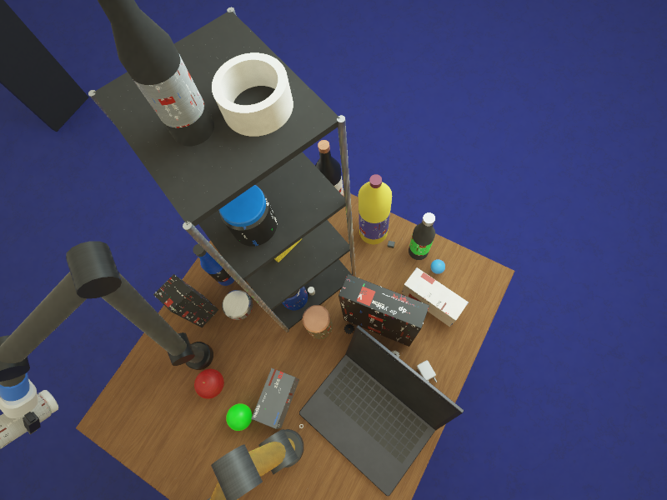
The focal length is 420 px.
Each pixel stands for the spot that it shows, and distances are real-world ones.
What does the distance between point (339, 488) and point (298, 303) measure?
0.480 metres

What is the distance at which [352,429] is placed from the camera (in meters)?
1.089

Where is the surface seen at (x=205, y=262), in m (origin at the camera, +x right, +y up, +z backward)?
(-0.342, -0.032, -1.112)

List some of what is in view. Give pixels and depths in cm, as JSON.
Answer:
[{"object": "laptop", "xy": [378, 411], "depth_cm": 110.0}, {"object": "box", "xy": [382, 310], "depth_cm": 93.4}, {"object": "jar", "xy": [250, 217], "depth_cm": 68.6}]

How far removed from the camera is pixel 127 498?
1.627 metres

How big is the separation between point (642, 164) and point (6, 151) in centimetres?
329.6

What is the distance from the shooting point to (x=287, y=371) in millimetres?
1167

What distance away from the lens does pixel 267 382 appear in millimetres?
1086

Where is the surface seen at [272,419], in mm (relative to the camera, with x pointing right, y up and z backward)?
(-155, -428, -1052)

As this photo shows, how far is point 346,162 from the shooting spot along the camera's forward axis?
2.176 ft

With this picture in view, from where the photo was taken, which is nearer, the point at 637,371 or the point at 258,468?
the point at 258,468

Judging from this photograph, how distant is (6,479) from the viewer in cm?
168.4

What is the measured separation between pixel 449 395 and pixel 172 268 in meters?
1.404

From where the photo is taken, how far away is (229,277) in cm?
123.7

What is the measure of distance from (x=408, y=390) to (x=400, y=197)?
116.3 cm

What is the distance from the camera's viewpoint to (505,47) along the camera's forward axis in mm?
2309

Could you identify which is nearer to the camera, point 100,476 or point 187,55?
point 187,55

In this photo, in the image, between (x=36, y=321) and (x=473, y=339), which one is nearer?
(x=36, y=321)
